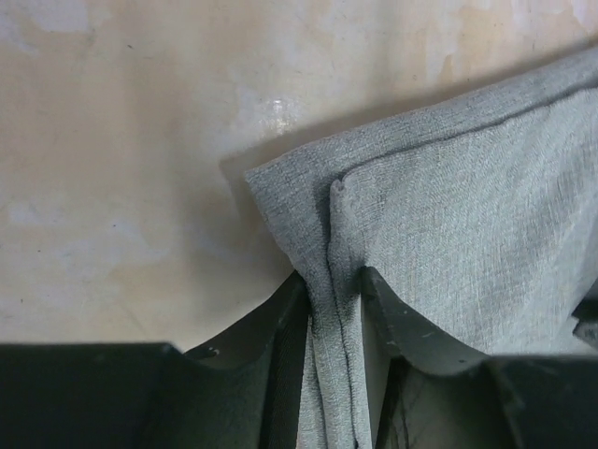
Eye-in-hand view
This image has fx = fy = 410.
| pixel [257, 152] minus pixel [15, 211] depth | 0.02 m |
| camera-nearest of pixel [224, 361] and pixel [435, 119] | pixel [224, 361] |
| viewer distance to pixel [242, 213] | 0.13 m |
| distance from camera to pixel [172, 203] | 0.12 m |
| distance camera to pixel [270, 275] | 0.15 m |
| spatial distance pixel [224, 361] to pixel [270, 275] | 0.08 m |
